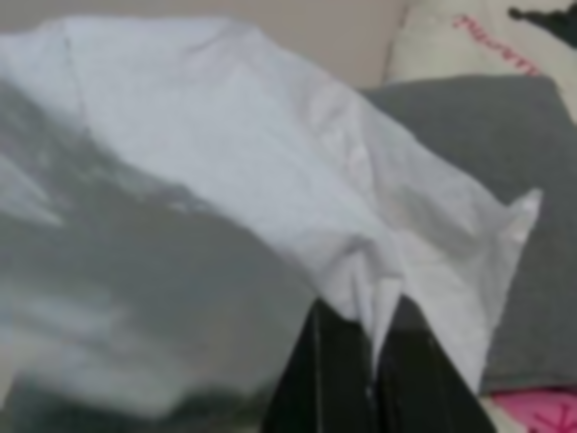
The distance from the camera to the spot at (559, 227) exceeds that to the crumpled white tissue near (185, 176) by 29 cm.
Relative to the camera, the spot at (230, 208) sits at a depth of 9 cm.
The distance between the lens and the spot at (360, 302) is 9 cm.
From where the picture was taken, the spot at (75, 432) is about 28 cm away.
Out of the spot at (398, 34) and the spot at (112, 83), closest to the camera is the spot at (112, 83).
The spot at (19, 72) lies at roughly 9 cm from the camera.
